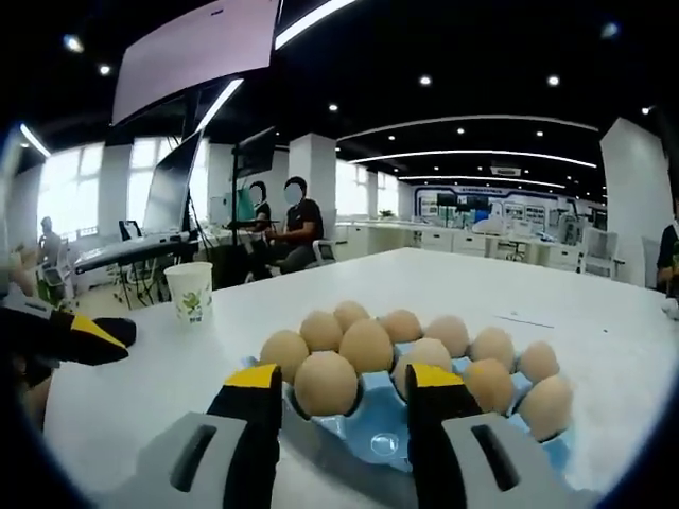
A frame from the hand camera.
**For this photo, is the surface at x=321, y=241 or the surface at x=364, y=251 closer to the camera? Tell me briefly.**
It looks like the surface at x=321, y=241 is nearer.

**Which sits closer to the camera, the surface at x=375, y=162 or the surface at x=248, y=116, in this frame? Tell me briefly.**
It looks like the surface at x=248, y=116 is nearer.

**Estimate the camera's range to the surface at x=201, y=185. A rough figure will do. Tell me briefly.**
Estimated at 3.5 m.

**How far away from the viewer does the surface at x=330, y=185 sit? A rough figure will do. Tell me briefly.**
It's roughly 4.5 m from the lens.

**Give the 3D distance separating the surface at x=364, y=251 and the surface at x=330, y=185. A rough figure will do. Tell me briefly.**
About 2.1 m, straight-line.

